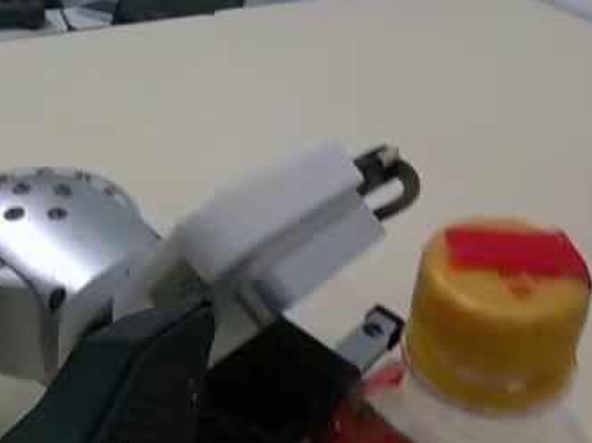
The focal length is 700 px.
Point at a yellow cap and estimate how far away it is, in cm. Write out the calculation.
Pixel: (493, 335)
Edge pixels: (415, 293), (580, 333)
Apparent size = √((580 - 415)² + (333 - 293)²) = 170 px
Real size ≈ 2.8 cm
Distance from the camera = focal length × real size / apparent size = 700 × 2.8 / 170 = 11.5 cm
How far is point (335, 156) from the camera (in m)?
0.143
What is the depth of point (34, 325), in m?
0.203
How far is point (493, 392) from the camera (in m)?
0.115
